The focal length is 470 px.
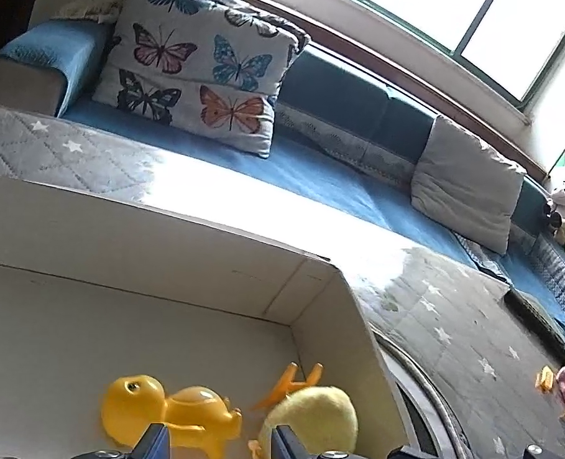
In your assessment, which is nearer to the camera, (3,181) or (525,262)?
(3,181)

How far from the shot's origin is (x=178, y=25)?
1.39 m

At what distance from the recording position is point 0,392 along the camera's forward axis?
0.643 feet

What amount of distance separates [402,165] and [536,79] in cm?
157.5

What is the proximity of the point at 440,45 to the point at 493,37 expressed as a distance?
0.38m

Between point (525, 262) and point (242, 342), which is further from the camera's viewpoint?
point (525, 262)

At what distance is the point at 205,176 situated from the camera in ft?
1.66

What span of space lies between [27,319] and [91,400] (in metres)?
0.07

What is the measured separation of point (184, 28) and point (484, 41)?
2.01 metres

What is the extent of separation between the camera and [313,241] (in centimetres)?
50.4

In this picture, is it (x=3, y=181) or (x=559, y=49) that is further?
(x=559, y=49)

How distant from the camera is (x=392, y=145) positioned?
1.95m

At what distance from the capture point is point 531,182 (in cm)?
217.2

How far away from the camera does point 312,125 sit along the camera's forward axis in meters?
1.86

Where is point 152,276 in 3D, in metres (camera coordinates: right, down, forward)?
(-0.086, 0.030, 0.299)

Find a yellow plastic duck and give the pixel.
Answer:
(168,412)

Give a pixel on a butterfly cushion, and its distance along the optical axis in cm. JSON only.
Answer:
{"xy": [193, 67], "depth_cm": 143.4}

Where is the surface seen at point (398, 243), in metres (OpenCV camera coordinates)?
(0.157, 0.015, 0.616)

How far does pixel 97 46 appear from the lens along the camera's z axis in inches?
50.48
